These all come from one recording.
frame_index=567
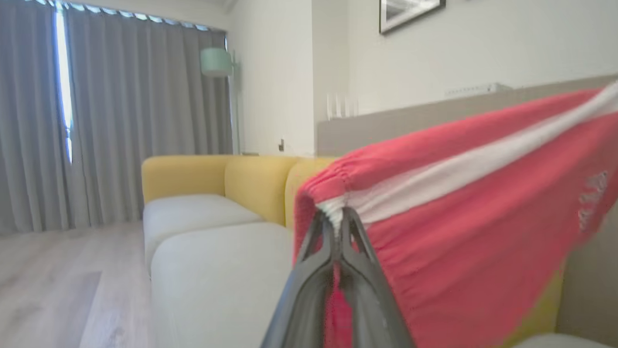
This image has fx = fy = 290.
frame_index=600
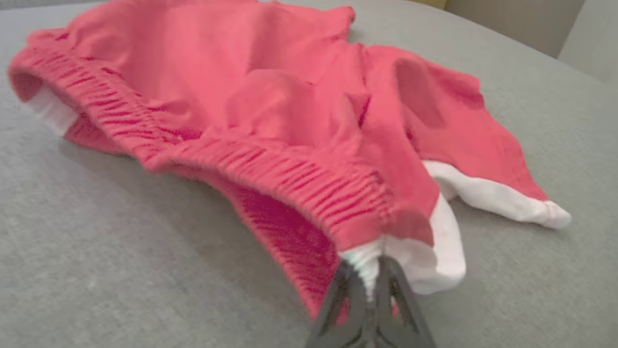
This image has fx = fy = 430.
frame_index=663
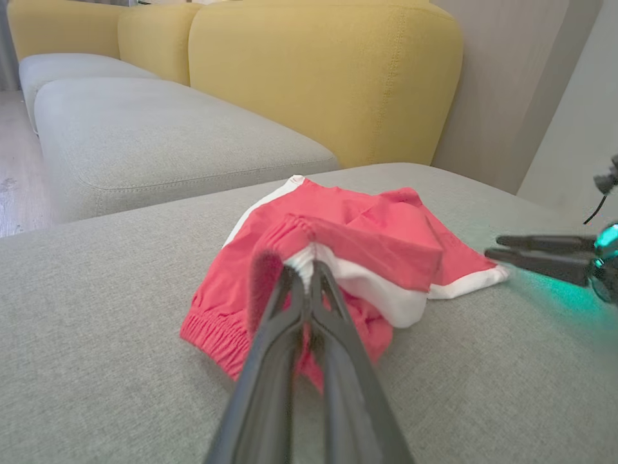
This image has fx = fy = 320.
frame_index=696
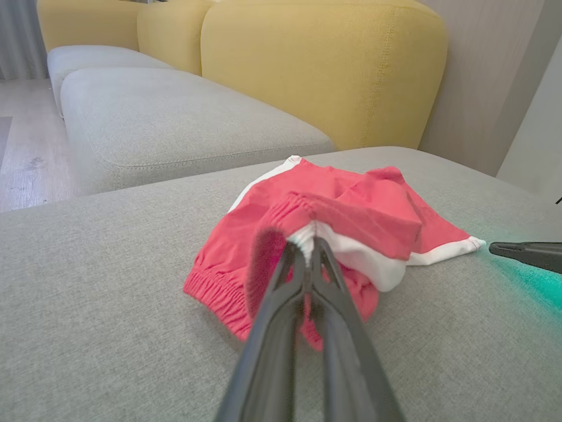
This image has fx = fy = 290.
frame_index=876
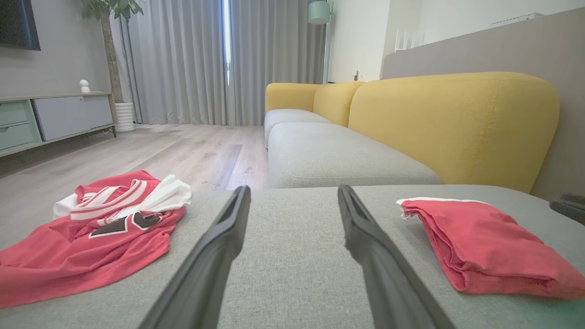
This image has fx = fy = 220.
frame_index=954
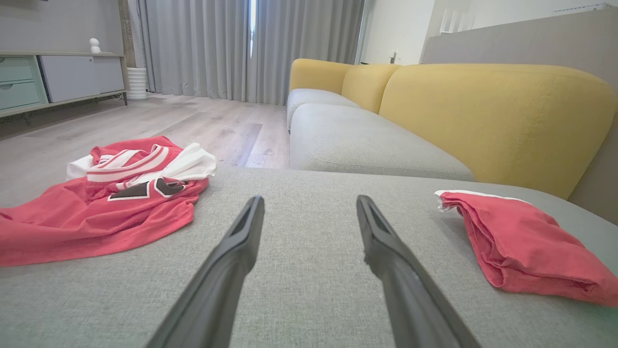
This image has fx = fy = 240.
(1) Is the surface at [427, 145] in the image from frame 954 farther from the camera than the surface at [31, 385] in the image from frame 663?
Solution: yes
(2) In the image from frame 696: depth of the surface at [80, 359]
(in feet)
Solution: about 0.5 feet
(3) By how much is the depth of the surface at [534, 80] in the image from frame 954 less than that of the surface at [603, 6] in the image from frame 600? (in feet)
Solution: 0.9 feet
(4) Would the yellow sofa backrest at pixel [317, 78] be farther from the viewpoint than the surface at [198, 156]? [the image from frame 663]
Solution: yes
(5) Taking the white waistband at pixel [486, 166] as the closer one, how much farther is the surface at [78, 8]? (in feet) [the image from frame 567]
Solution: about 8.8 feet
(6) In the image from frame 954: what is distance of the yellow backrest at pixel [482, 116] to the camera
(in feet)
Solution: about 2.6 feet
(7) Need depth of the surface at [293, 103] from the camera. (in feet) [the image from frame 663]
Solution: about 3.1 feet
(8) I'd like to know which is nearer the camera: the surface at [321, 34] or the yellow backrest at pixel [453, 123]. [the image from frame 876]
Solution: the yellow backrest at pixel [453, 123]
